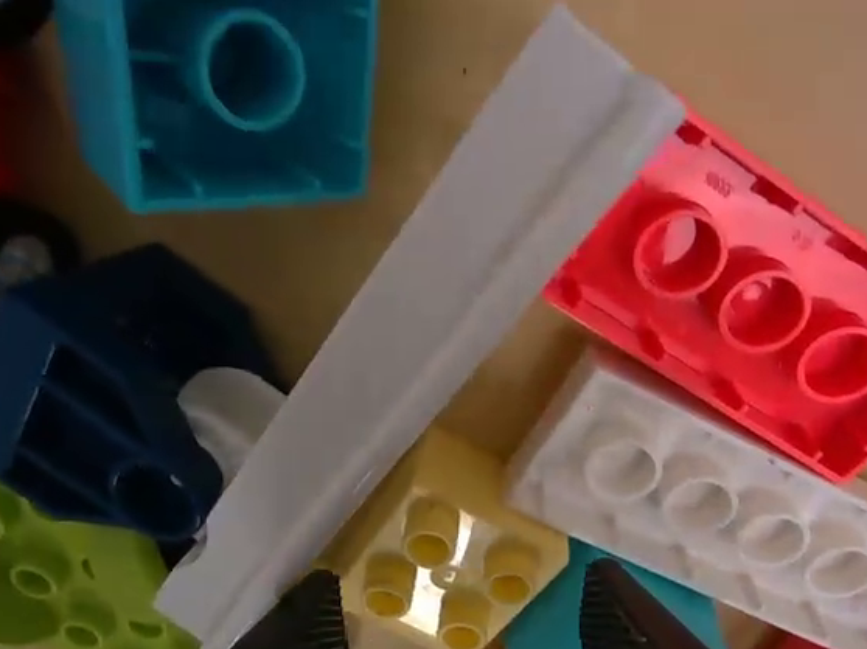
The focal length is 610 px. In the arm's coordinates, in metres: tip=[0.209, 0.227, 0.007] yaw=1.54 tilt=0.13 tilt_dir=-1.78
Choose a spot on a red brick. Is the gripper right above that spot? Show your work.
Red brick: pixel (765, 303)
Where the gripper would land: (472, 540)
Offset right in the picture ~ 0.044 m
Offset up in the picture ~ 0.042 m
Picture right, in the arm's axes = (cos(yaw), sin(yaw)) = (cos(1.54), sin(1.54)) = (0.031, 1.000)
Picture up, in the arm's axes = (-sin(yaw), cos(yaw)) = (-1.000, 0.031)
Move = offset right * picture right + offset up * picture up = 0.044 * (0.031, 1.000) + 0.042 * (-1.000, 0.031) = (-0.041, 0.045) m
New position = tip + move = (0.209, 0.227) + (-0.041, 0.045) = (0.168, 0.272) m
Distance to move = sqrt((-0.041)**2 + 0.045**2) = 0.061 m
Lined up (within 0.02 m)? 0.061 >= 0.02, so no
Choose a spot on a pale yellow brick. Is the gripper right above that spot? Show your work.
Pale yellow brick: pixel (485, 567)
Where the gripper would land: (472, 540)
Offset right in the picture ~ 0.002 m
Offset up in the picture ~ -0.006 m
Picture right, in the arm's axes = (cos(yaw), sin(yaw)) = (cos(1.54), sin(1.54)) = (0.031, 1.000)
Picture up, in the arm's axes = (-sin(yaw), cos(yaw)) = (-1.000, 0.031)
Move = offset right * picture right + offset up * picture up = 0.002 * (0.031, 1.000) + (-0.006) * (-1.000, 0.031) = (0.006, 0.002) m
New position = tip + move = (0.209, 0.227) + (0.006, 0.002) = (0.215, 0.229) m
Distance to move = sqrt(0.006**2 + 0.002**2) = 0.006 m
Lined up (within 0.02 m)? 0.006 < 0.02, so yes
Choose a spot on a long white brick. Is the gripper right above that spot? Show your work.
Long white brick: pixel (695, 503)
Where the gripper would land: (472, 540)
Offset right in the picture ~ 0.039 m
Offset up in the picture ~ 0.005 m
Picture right, in the arm's axes = (cos(yaw), sin(yaw)) = (cos(1.54), sin(1.54)) = (0.031, 1.000)
Picture up, in the arm's axes = (-sin(yaw), cos(yaw)) = (-1.000, 0.031)
Move = offset right * picture right + offset up * picture up = 0.039 * (0.031, 1.000) + 0.005 * (-1.000, 0.031) = (-0.004, 0.039) m
New position = tip + move = (0.209, 0.227) + (-0.004, 0.039) = (0.205, 0.266) m
Distance to move = sqrt((-0.004)**2 + 0.039**2) = 0.039 m
Lined up (within 0.02 m)? 0.039 >= 0.02, so no
